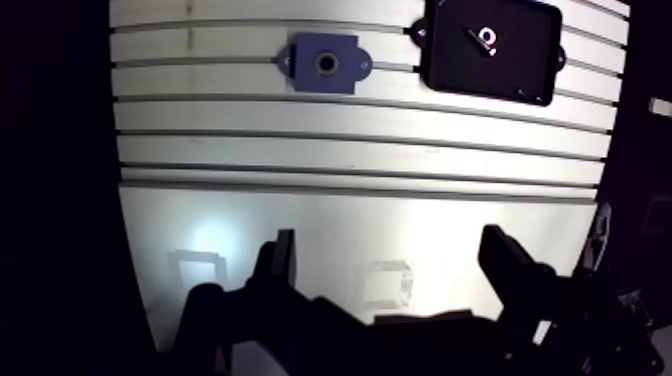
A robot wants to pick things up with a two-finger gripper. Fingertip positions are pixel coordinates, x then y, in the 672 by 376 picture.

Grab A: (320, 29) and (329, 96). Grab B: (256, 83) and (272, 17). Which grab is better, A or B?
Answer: A

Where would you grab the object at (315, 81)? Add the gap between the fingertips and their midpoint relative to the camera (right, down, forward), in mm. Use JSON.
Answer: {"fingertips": [[323, 97], [328, 28]], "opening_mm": 90, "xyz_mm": [6, -163, 468]}

